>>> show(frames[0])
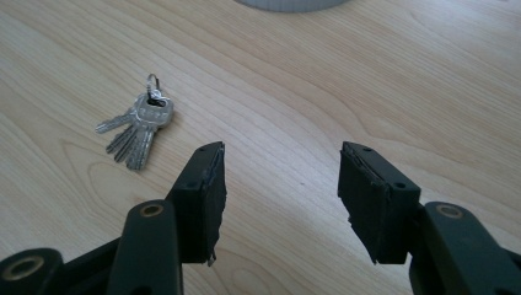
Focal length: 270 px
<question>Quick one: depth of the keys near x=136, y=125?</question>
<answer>Around 18.1cm</answer>
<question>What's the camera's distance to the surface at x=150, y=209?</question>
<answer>Around 6.9cm</answer>
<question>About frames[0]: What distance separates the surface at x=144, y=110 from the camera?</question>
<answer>Around 18.0cm</answer>
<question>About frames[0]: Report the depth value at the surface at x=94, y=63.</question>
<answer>Around 20.8cm</answer>
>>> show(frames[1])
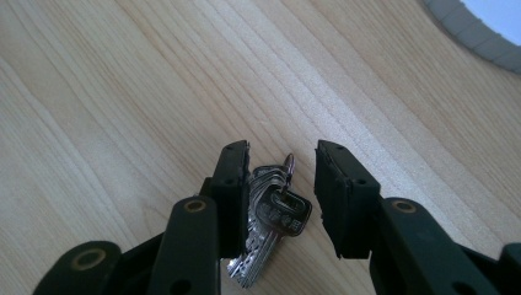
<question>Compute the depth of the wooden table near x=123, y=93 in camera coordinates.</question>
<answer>Around 14.1cm</answer>
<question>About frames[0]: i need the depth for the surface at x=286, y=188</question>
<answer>Around 17.0cm</answer>
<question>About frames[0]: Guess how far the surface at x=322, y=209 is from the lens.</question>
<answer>Around 16.5cm</answer>
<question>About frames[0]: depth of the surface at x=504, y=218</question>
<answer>Around 16.0cm</answer>
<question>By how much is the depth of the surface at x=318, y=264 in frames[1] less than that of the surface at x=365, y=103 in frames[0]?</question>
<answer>5.7cm</answer>
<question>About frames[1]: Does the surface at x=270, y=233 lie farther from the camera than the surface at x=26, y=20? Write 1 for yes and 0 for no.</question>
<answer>0</answer>
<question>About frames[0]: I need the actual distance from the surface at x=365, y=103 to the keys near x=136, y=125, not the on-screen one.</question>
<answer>Around 15.8cm</answer>
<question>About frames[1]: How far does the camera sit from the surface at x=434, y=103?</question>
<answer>Around 12.8cm</answer>
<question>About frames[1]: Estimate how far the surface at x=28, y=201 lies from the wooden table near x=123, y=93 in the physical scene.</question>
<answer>Around 7.8cm</answer>
